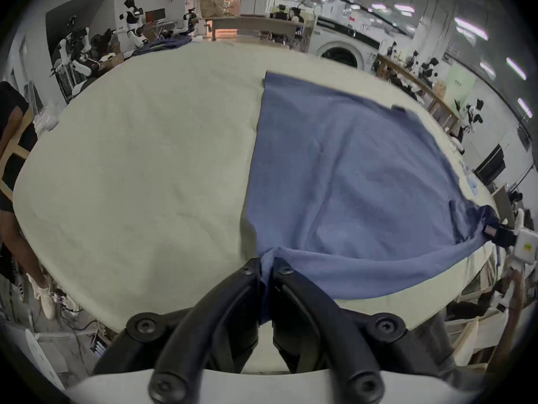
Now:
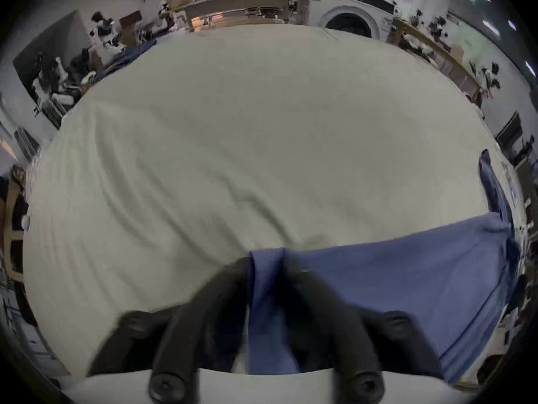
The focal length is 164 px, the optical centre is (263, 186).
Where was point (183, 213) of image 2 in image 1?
[235, 94]
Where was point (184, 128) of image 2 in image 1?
[233, 78]
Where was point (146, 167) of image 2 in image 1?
[215, 84]
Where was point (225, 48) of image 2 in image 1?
[250, 56]
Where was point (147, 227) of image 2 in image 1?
[216, 96]
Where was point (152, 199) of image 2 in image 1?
[219, 91]
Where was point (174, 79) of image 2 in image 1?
[222, 63]
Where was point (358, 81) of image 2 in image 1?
[319, 81]
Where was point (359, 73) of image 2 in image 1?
[322, 78]
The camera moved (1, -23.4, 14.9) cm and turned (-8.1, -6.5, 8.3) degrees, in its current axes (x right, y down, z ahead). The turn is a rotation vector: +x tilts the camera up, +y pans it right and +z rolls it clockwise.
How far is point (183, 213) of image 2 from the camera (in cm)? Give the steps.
Same point in image 1: (235, 94)
Lens distortion: too large to triangulate
Estimated depth ~ 11.8 cm
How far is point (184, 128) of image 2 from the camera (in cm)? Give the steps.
Same point in image 1: (233, 78)
Lens distortion: too large to triangulate
Estimated depth ~ 15.8 cm
